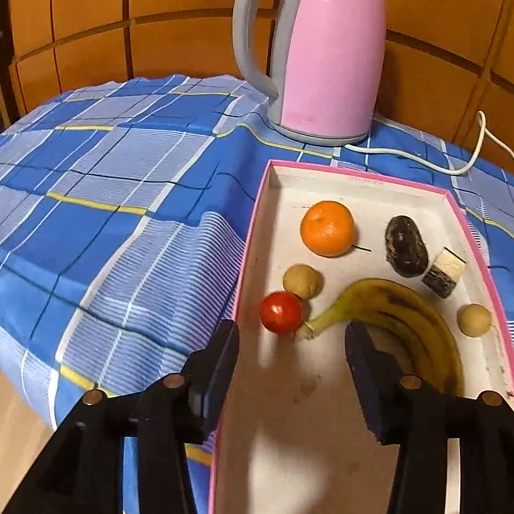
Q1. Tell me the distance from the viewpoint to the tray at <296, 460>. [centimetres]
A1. Around 12.3 centimetres

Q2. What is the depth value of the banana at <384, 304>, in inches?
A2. Around 6.7 inches

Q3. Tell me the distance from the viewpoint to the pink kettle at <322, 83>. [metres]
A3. Around 0.277 metres

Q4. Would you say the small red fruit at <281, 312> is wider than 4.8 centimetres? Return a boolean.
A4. False

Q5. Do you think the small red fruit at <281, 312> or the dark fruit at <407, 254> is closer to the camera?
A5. The small red fruit

